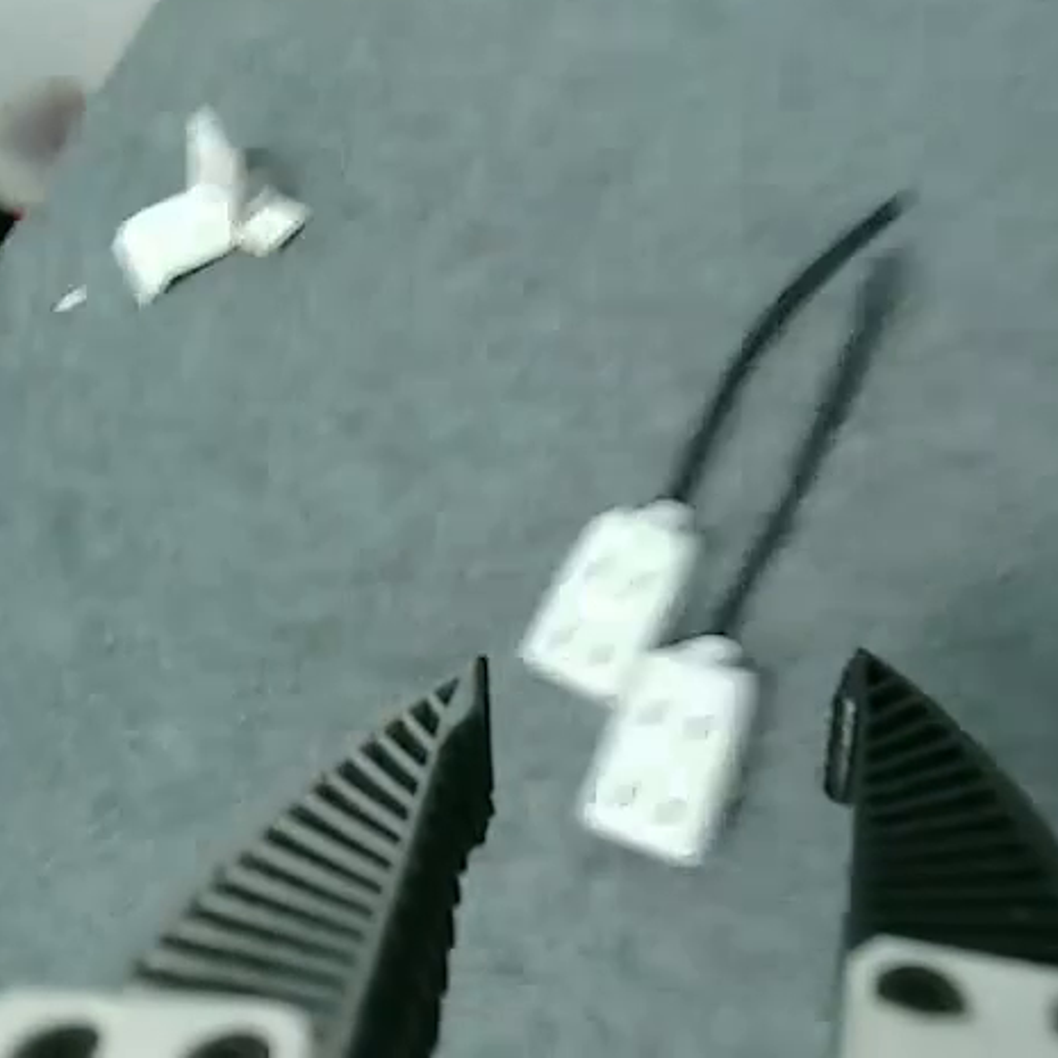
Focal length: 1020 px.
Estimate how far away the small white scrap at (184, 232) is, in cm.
37.5
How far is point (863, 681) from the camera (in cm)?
11.9
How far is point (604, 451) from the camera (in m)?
0.306
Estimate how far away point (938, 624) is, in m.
0.265
